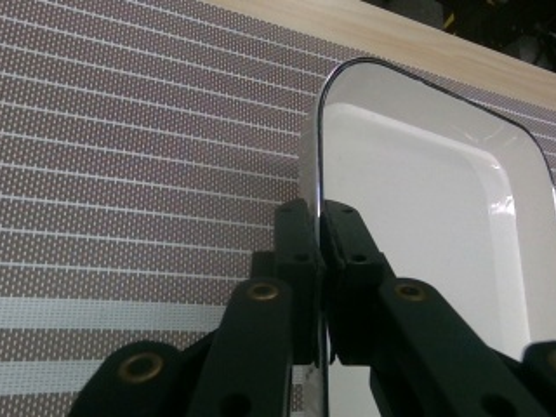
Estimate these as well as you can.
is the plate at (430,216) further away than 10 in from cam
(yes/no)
No.
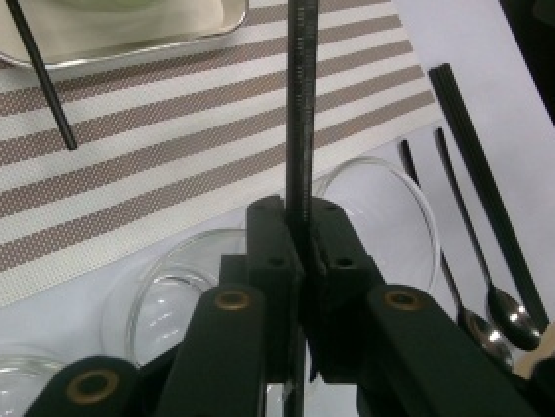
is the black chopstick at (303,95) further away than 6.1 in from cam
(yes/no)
No.
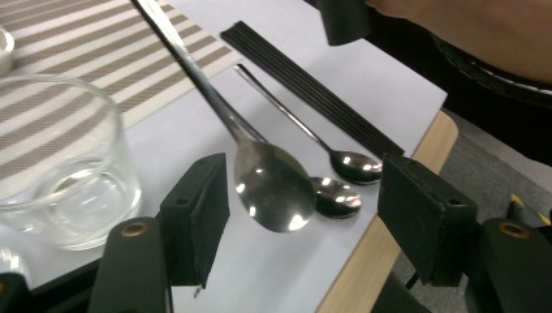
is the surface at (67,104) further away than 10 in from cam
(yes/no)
No.
